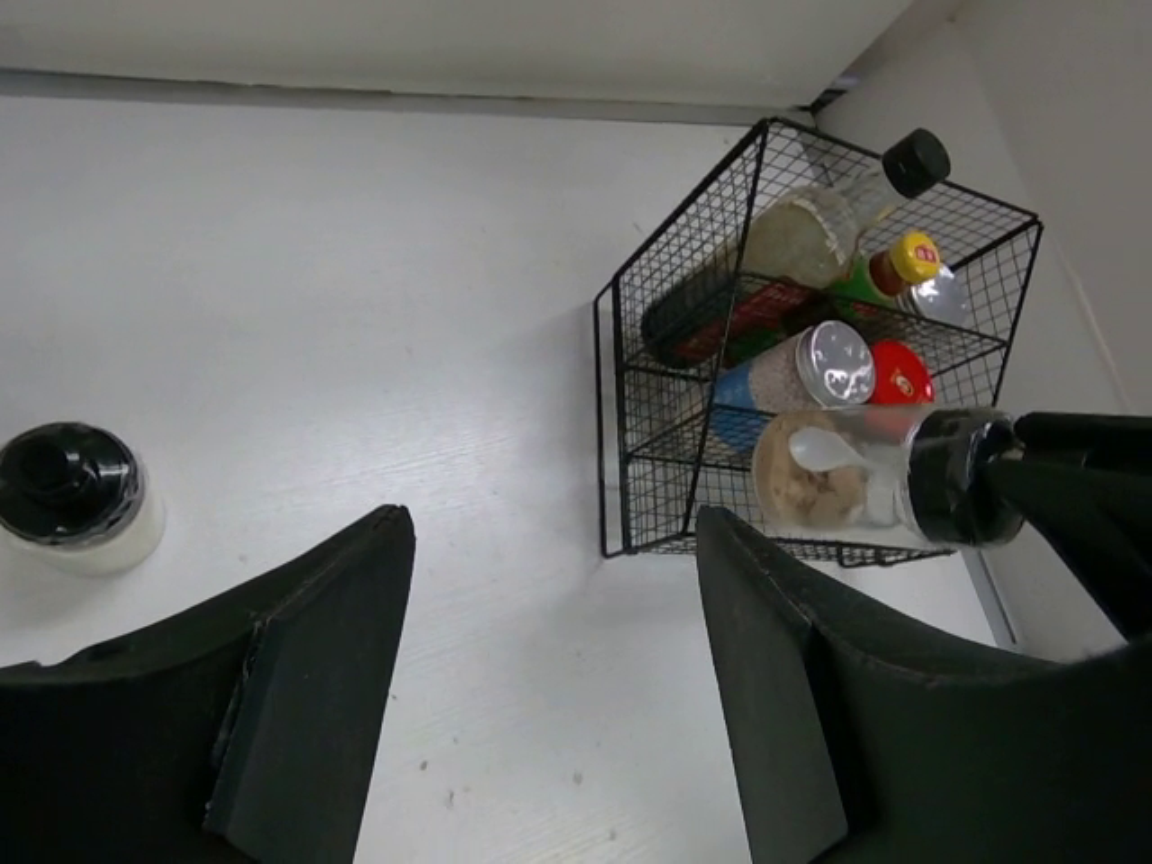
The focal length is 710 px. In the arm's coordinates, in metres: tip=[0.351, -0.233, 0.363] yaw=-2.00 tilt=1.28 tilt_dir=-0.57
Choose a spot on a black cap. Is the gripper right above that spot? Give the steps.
Black cap: pixel (918, 162)
Going straight down, the gripper lands at: (341, 645)
Error right in the image ≈ 0.229 m
Error up in the image ≈ 0.230 m
Image right, in the arm's axes = (cos(yaw), sin(yaw)) = (cos(-2.00), sin(-2.00)) = (-0.416, -0.909)
Image up, in the arm's axes = (-sin(yaw), cos(yaw)) = (0.909, -0.416)
Move = error right · image right + error up · image up = 0.229 · (-0.416, -0.909) + 0.230 · (0.909, -0.416) = (0.114, -0.304) m
New position = tip + move = (0.351, -0.233) + (0.114, -0.304) = (0.465, -0.537) m
Distance to move = √(0.114² + (-0.304)²) = 0.325 m
Lined up (within 0.02 m)? 0.325 ≥ 0.02, so no
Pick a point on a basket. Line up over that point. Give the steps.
Basket: pixel (666, 468)
Going straight down, the gripper lands at: (341, 645)
Error right in the image ≈ 0.242 m
Error up in the image ≈ 0.149 m
Image right, in the arm's axes = (cos(yaw), sin(yaw)) = (cos(-2.00), sin(-2.00)) = (-0.416, -0.909)
Image up, in the arm's axes = (-sin(yaw), cos(yaw)) = (0.909, -0.416)
Move = error right · image right + error up · image up = 0.242 · (-0.416, -0.909) + 0.149 · (0.909, -0.416) = (0.035, -0.282) m
New position = tip + move = (0.351, -0.233) + (0.035, -0.282) = (0.386, -0.515) m
Distance to move = √(0.035² + (-0.282)²) = 0.284 m
Already lined up (within 0.02 m)? 0.284 ≥ 0.02, so no
